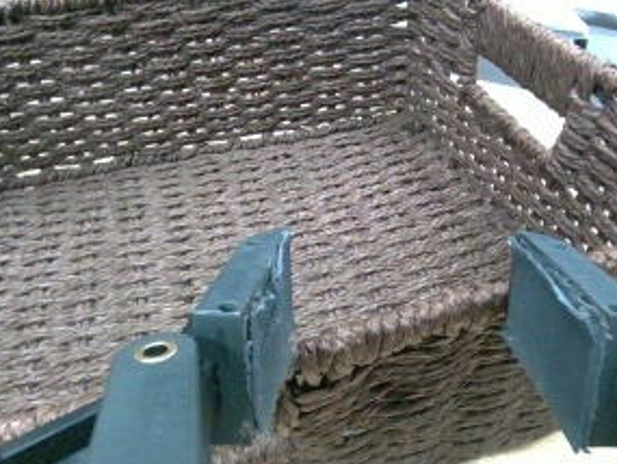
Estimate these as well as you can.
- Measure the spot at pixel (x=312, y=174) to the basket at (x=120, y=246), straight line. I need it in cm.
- 12.7 cm
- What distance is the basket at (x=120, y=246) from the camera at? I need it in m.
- 0.290 m
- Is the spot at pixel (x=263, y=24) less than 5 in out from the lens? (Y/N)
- N
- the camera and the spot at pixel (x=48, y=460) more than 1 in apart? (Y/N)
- Y
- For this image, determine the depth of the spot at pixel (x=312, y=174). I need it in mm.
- 323 mm
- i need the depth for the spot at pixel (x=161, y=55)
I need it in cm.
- 31.3 cm
